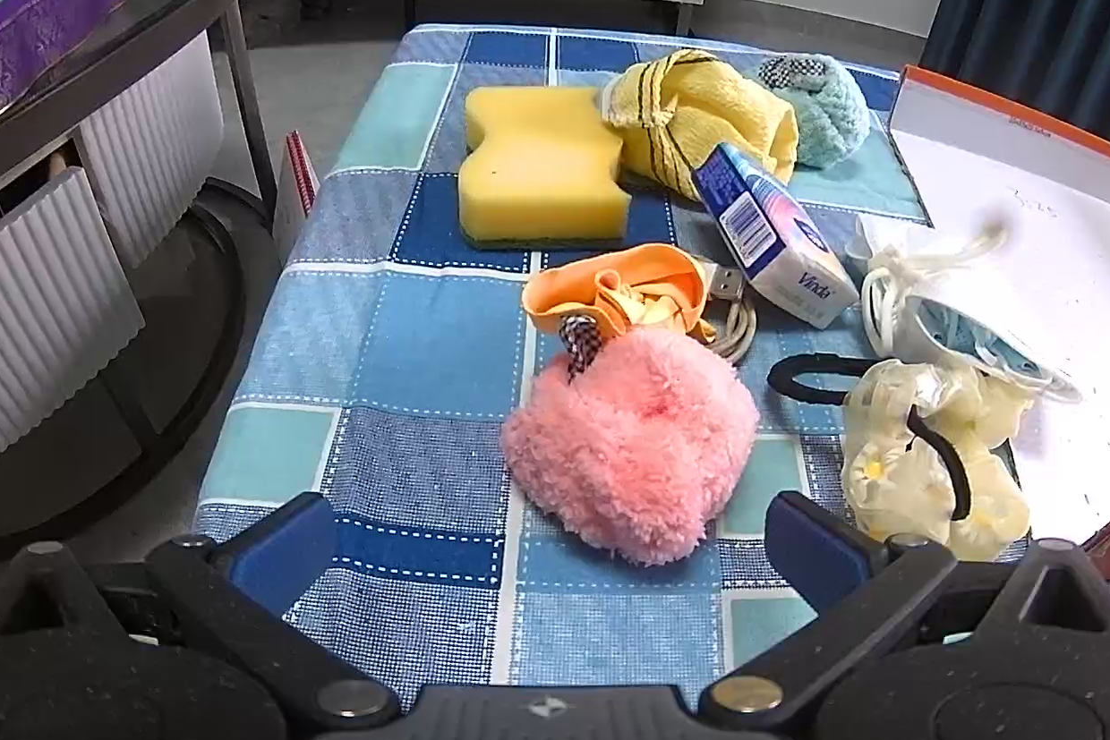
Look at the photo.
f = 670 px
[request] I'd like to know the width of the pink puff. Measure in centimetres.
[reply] 5.9
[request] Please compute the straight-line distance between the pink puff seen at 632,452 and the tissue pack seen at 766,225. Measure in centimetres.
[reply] 10.3
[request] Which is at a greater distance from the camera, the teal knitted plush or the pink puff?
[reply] teal knitted plush
